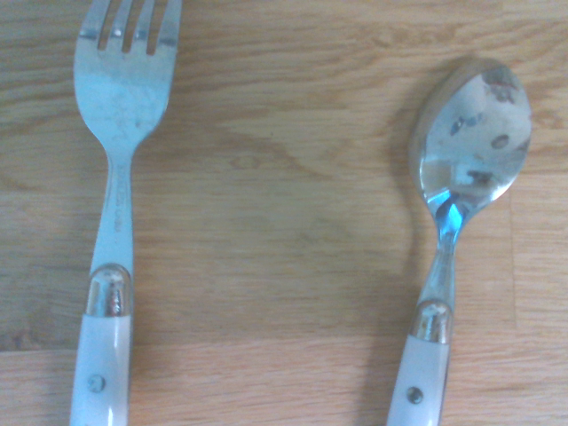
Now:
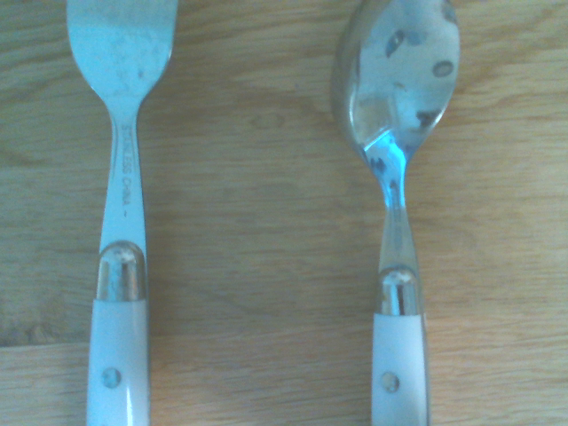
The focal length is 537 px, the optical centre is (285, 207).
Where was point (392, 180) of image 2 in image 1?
moved
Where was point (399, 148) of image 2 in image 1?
moved
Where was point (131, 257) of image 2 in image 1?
[120, 278]
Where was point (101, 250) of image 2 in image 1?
[92, 272]
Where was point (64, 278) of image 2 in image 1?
[53, 292]
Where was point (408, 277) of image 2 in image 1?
moved
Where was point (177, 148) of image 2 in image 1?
[162, 181]
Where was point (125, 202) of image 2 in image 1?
[116, 230]
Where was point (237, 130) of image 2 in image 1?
[217, 168]
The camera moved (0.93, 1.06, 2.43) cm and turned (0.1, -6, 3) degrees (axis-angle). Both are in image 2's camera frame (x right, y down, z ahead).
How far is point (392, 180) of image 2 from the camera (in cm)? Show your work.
Same point in image 1: it moved, so can't triangulate
Depth ≈ 13.6 cm
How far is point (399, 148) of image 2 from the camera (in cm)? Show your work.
Same point in image 1: it moved, so can't triangulate
Depth ≈ 13.4 cm
